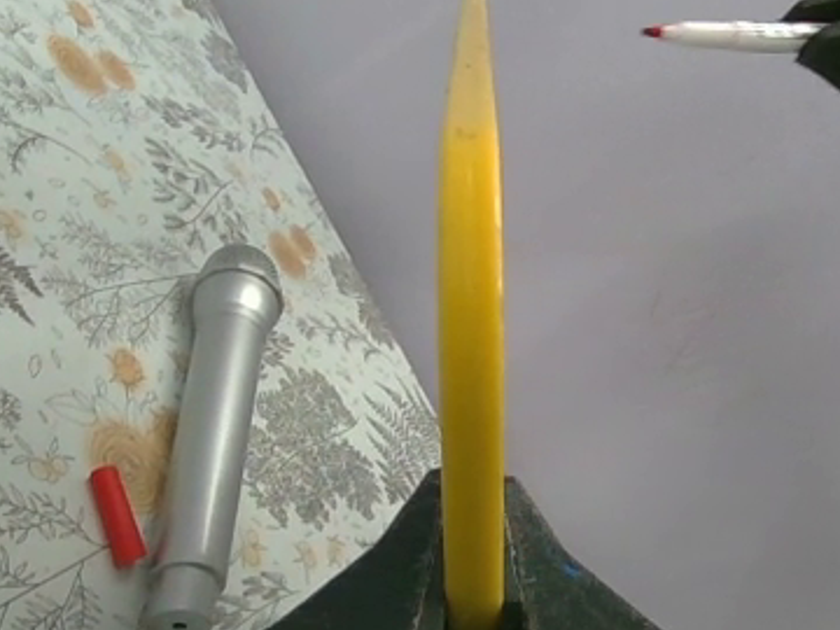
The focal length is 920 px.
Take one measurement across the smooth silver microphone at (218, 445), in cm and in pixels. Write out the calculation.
Actual span ≈ 3.2 cm
Endpoints: (174, 439), (245, 449)
Span in pixels = √((245 − 174)² + (449 − 439)²) = 72 px
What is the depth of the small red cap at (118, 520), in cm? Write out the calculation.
Actual span ≈ 4.3 cm
Endpoints: (102, 466), (132, 565)
Span in pixels = √((132 − 102)² + (565 − 466)²) = 103 px
Distance = focal length × actual span / span in pixels = 920 × 4.3 / 103 = 38.4 cm
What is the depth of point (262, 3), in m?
0.787
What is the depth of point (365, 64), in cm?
76.9
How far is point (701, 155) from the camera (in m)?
0.716
